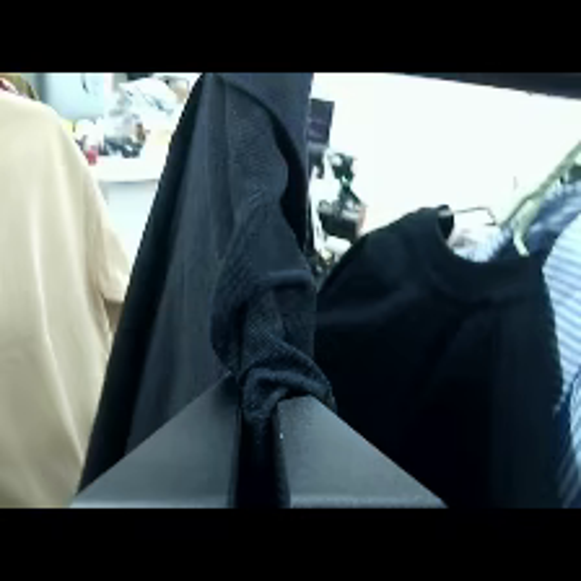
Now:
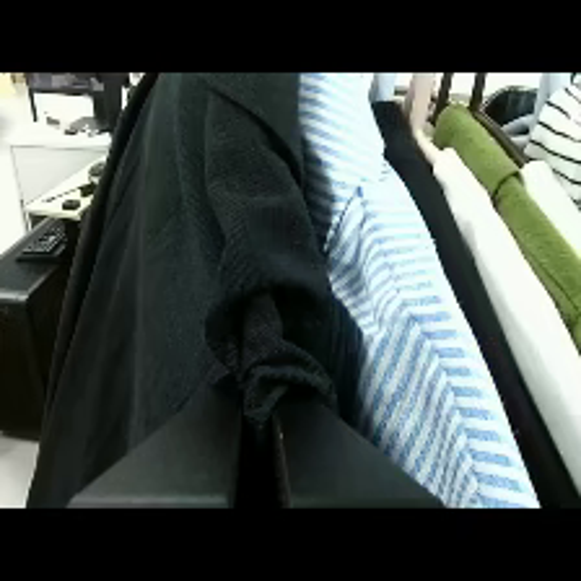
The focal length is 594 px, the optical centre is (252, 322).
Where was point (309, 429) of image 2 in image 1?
on the gripper
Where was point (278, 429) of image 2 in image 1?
on the gripper
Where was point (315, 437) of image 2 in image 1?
on the gripper
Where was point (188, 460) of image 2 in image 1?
on the gripper
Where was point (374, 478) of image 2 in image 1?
on the gripper
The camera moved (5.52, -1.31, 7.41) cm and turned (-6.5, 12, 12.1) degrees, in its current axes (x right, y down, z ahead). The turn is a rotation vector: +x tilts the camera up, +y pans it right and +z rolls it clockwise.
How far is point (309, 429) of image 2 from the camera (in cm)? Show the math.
Same point in image 1: it moves with the camera, so can't triangulate
Depth by eye ≈ 12.2 cm
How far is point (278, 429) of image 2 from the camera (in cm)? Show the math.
Same point in image 1: it moves with the camera, so can't triangulate
Depth by eye ≈ 12.3 cm
